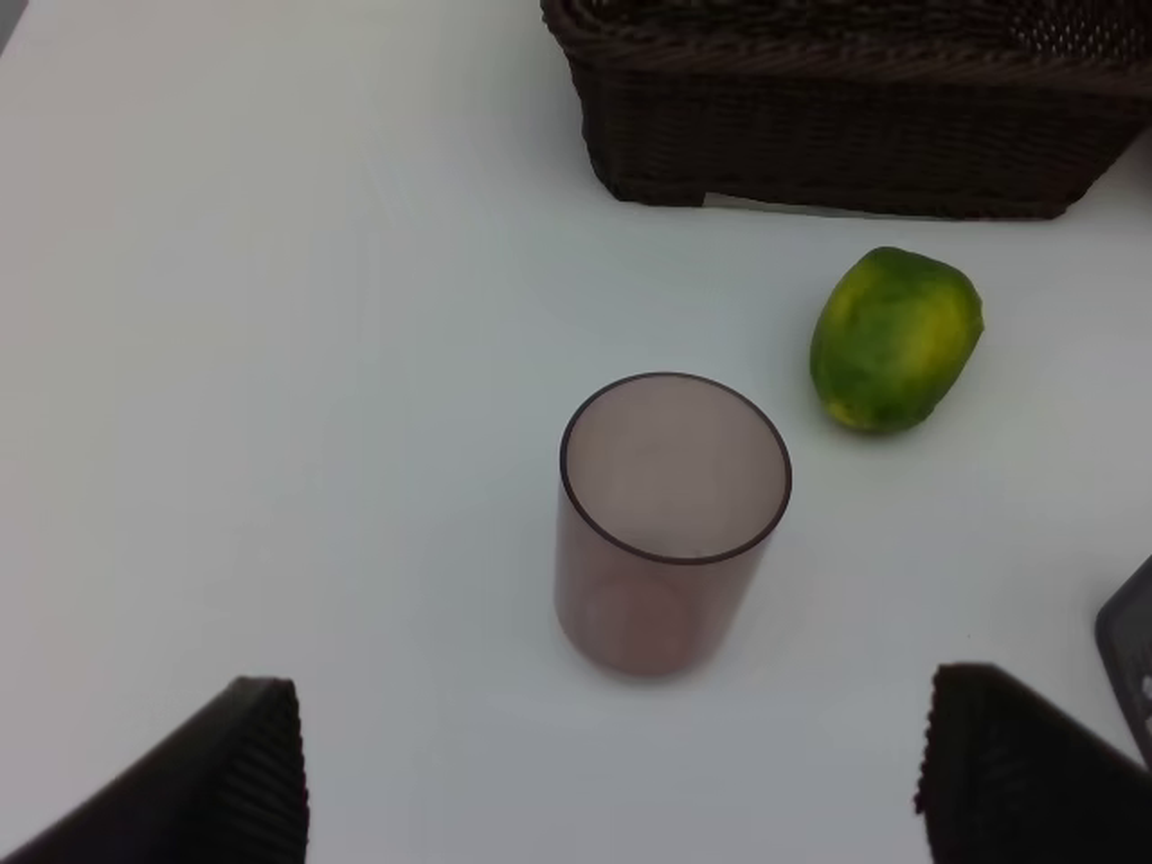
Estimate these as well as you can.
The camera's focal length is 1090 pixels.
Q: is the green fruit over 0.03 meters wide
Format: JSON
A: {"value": true}
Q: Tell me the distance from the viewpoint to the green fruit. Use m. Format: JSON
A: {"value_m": 0.428}
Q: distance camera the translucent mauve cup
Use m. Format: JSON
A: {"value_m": 0.386}
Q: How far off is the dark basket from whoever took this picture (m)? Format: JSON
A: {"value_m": 0.488}
